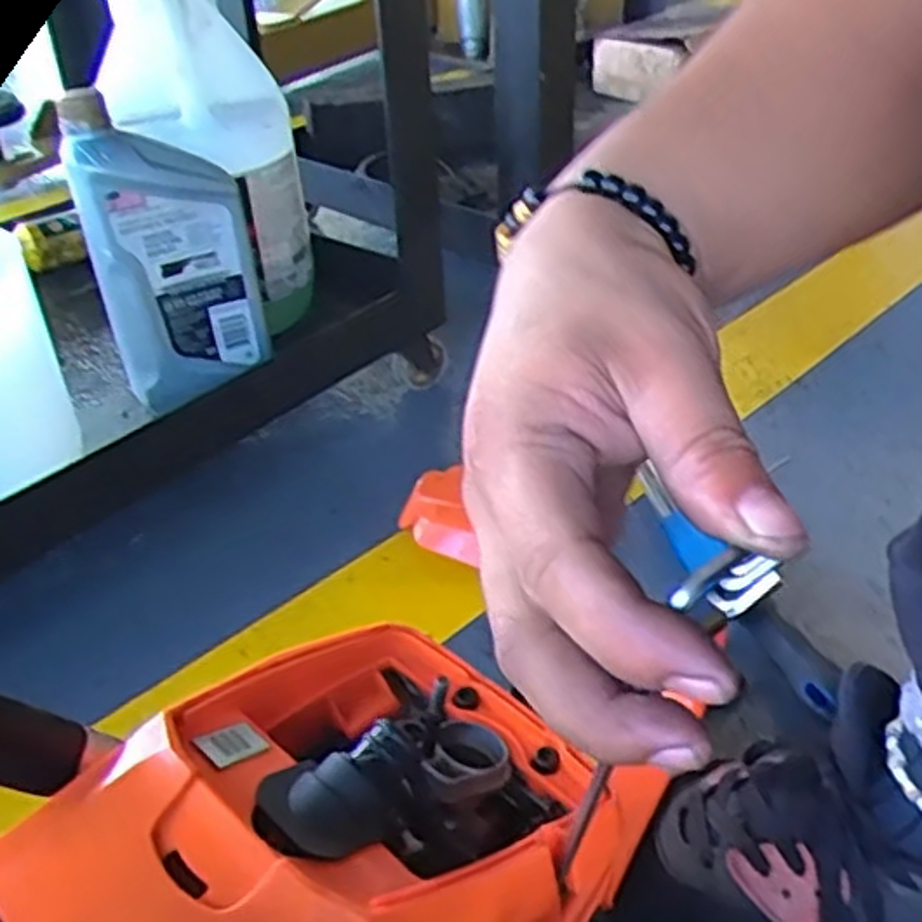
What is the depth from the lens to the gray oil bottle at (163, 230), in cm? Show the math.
Edge pixels: (93, 87), (182, 405)
Physical size across the view ~ 23.5 cm
Size in the image = sqrt((182 - 93)**2 + (405 - 87)**2) = 330 px
Focal length ~ 970 px
Depth = focal length * physical size / size in the image = 970 * 23.5 / 330 = 69.1 cm
